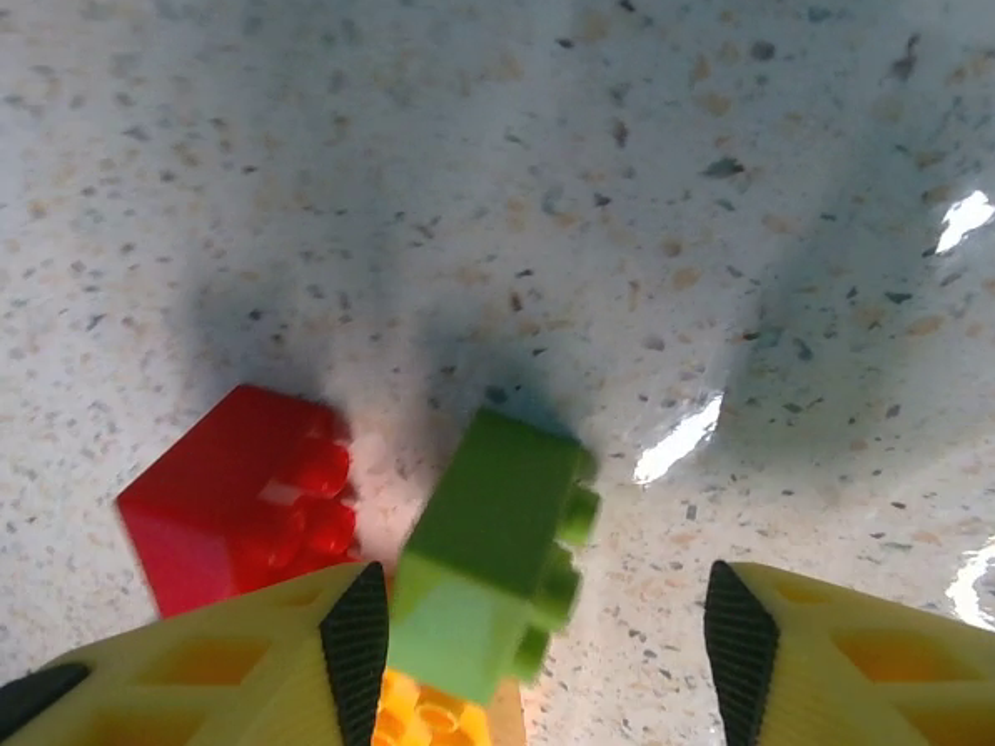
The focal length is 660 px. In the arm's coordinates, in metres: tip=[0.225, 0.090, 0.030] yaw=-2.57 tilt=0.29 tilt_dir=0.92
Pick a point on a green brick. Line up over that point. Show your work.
Green brick: at (493, 554)
Going straight down, the gripper lands at: (546, 594)
Gap right in the picture: about -0.007 m
Gap up in the picture: about 0.010 m
Picture right, in the arm's axes = (cos(yaw), sin(yaw)) = (cos(-2.57), sin(-2.57)) = (-0.841, -0.541)
Picture up, in the arm's axes = (-sin(yaw), cos(yaw)) = (0.541, -0.841)
Move = gap right * picture right + gap up * picture up = -0.007 * (-0.841, -0.541) + 0.010 * (0.541, -0.841) = (0.011, -0.005) m
Goal = tip + move = (0.225, 0.090) + (0.011, -0.005) = (0.236, 0.085) m
Distance to move = sqrt(0.011^2 + (-0.005)^2) = 0.012 m
Already lined up (within 0.02 m)? 0.012 < 0.02, so yes
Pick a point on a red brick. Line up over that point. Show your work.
Red brick: at (226, 514)
Going straight down, the gripper lands at: (546, 594)
Gap right in the picture: about -0.049 m
Gap up in the picture: about 0.008 m
Picture right, in the arm's axes = (cos(yaw), sin(yaw)) = (cos(-2.57), sin(-2.57)) = (-0.841, -0.541)
Picture up, in the arm's axes = (-sin(yaw), cos(yaw)) = (0.541, -0.841)
Move = gap right * picture right + gap up * picture up = -0.049 * (-0.841, -0.541) + 0.008 * (0.541, -0.841) = (0.046, 0.020) m
Goal = tip + move = (0.225, 0.090) + (0.046, 0.020) = (0.271, 0.110) m
Distance to move = sqrt(0.046^2 + 0.020^2) = 0.050 m
Already lined up (within 0.02 m)? 0.050 >= 0.02, so no
